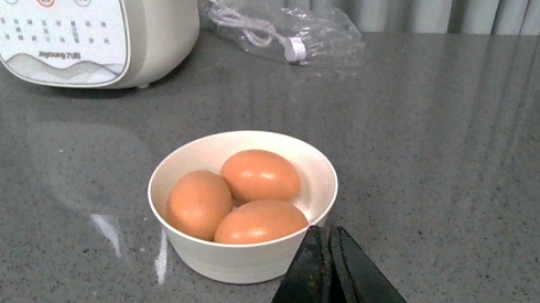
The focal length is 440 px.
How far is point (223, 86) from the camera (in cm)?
51.2
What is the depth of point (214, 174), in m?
0.293
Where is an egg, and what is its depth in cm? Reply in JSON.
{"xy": [260, 222], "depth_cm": 24.9}
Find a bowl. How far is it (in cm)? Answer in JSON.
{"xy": [262, 261], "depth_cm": 24.4}
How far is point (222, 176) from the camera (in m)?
0.308
